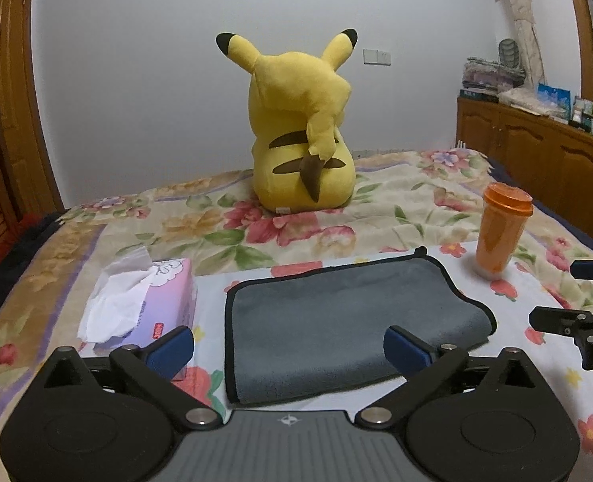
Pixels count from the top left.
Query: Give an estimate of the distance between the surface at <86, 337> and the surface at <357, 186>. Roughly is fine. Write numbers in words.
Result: Six hundred eighty-eight millimetres
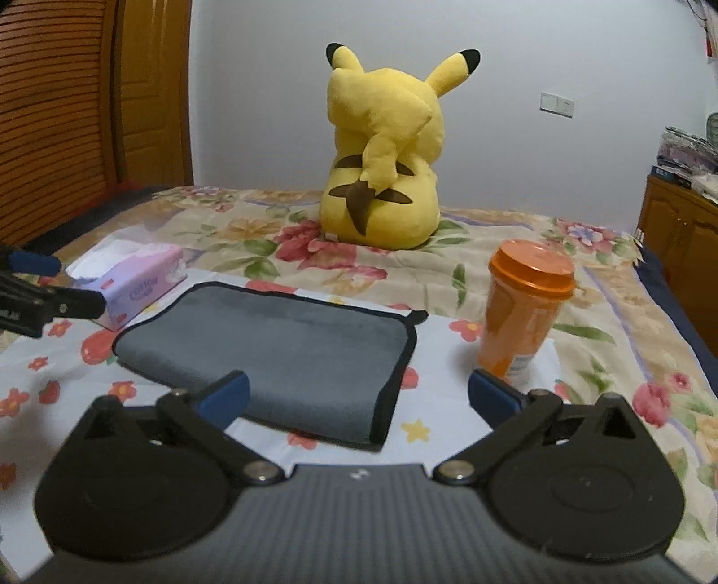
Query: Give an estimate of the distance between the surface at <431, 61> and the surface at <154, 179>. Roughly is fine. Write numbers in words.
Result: One thousand five hundred eight millimetres
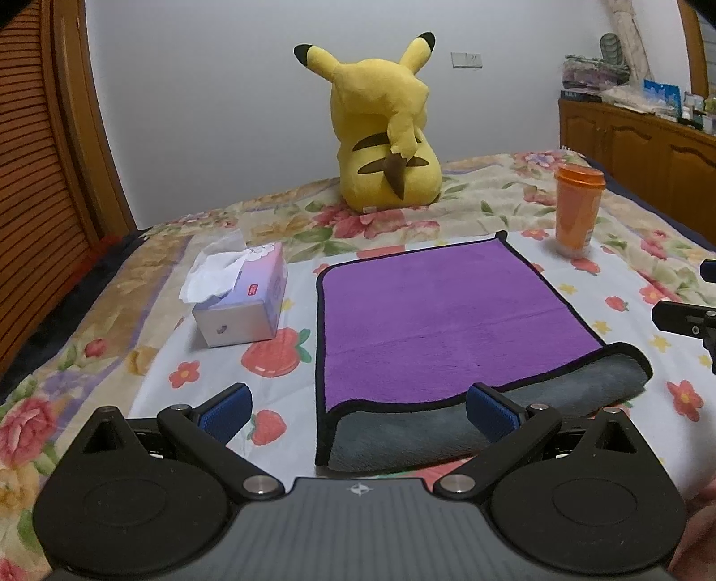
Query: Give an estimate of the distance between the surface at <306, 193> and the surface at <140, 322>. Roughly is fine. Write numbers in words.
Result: Five hundred eighty-nine millimetres
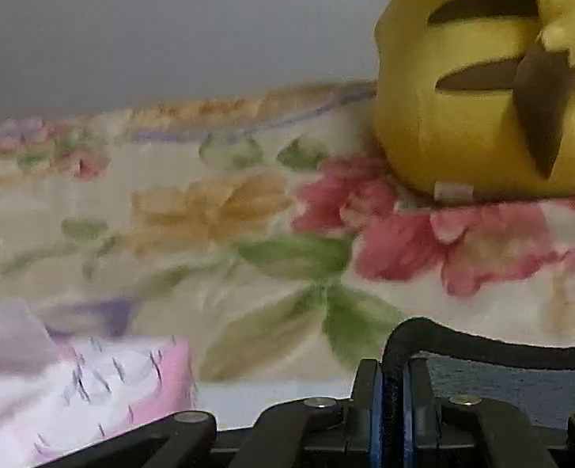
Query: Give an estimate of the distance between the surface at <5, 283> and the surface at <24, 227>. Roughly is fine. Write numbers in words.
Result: Eighty-three millimetres
